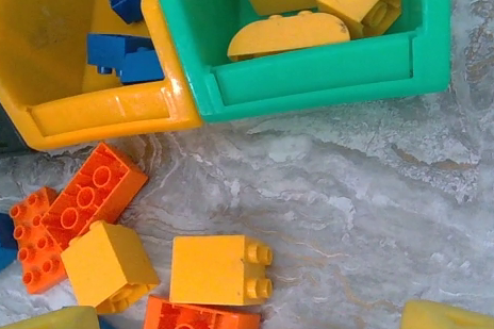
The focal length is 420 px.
1. If you guide a person facing the camera toward the green container located at (406, 62) by clock directions, with 12 straight ahead, is it closer to 9 o'clock or 3 o'clock?
9 o'clock
2. If a hook dragged the yellow-orange bin located at (46, 0) horizontally until it lined up with the picture's centre, would it move right or left?
Right
